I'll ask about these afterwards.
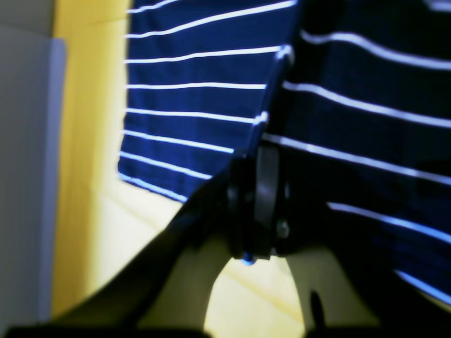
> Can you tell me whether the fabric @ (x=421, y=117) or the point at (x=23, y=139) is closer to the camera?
The fabric @ (x=421, y=117).
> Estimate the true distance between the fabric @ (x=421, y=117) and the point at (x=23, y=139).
Around 22.4 inches.
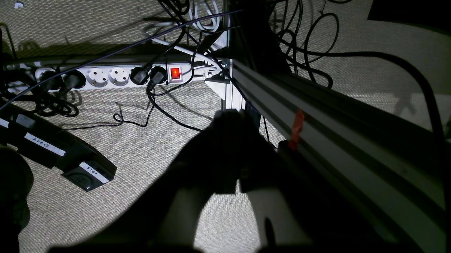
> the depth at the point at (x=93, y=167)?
Around 18.9 inches.
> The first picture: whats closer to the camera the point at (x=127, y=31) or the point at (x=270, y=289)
The point at (x=270, y=289).
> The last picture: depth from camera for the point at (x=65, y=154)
Around 17.9 inches.
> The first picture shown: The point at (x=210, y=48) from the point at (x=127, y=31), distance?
Around 5.8 inches.
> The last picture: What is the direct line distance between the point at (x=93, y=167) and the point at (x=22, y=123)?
Around 6.7 inches.
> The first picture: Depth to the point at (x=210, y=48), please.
Around 8.5 inches.
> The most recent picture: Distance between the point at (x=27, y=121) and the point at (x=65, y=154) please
Around 4.1 inches.
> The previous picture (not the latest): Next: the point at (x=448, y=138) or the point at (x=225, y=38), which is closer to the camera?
The point at (x=448, y=138).
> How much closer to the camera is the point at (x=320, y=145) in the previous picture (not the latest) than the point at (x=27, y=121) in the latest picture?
10.3 inches.
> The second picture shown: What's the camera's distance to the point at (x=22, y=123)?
Around 16.1 inches.
